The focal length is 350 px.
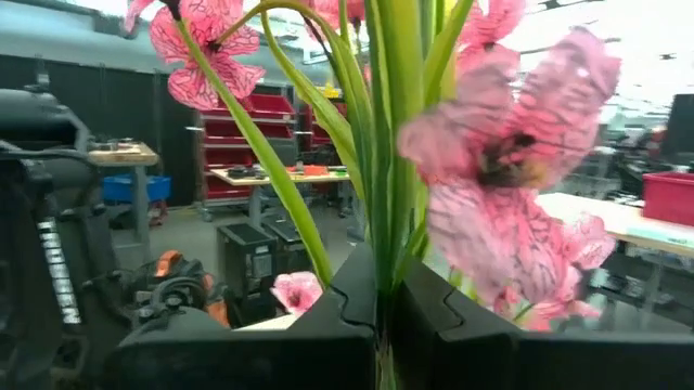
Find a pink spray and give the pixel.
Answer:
[511, 156]

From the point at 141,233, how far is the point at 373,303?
2583 mm

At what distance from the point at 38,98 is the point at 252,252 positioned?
5.869 feet

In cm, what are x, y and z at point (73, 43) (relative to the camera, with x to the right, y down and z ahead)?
(-291.2, -162.4, 366.1)

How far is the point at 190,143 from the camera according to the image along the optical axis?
13.133ft

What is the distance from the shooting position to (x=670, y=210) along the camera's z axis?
5.167ft

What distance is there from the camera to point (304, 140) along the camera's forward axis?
15.322 ft

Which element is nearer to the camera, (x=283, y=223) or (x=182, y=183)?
(x=283, y=223)

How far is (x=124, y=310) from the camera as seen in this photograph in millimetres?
313

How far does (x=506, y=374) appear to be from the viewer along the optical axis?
0.039 metres

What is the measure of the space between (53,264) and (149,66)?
14.732 feet

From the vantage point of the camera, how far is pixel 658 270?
1.899 meters

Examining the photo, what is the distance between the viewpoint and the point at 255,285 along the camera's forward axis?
2070 mm

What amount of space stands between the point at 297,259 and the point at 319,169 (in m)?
1.239

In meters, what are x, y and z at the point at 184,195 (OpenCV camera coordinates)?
(-1.887, -0.018, 4.022)

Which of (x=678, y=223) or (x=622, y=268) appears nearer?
(x=678, y=223)

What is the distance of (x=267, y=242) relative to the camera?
6.888 feet

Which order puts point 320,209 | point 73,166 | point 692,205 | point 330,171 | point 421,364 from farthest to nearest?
1. point 320,209
2. point 330,171
3. point 692,205
4. point 73,166
5. point 421,364
